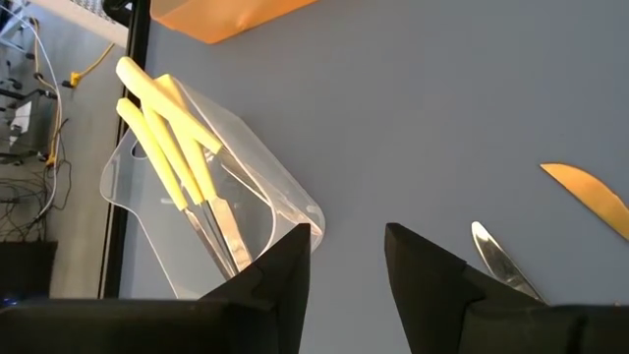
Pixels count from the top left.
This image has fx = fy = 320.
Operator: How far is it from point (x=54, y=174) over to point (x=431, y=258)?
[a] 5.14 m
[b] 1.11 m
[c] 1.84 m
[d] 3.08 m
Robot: [d] 3.08 m
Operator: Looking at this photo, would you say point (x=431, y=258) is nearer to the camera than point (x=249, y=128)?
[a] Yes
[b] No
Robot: [a] Yes
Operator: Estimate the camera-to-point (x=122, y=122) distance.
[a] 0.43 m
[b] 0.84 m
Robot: [a] 0.43 m
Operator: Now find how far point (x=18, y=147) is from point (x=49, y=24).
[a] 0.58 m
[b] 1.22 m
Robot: [b] 1.22 m
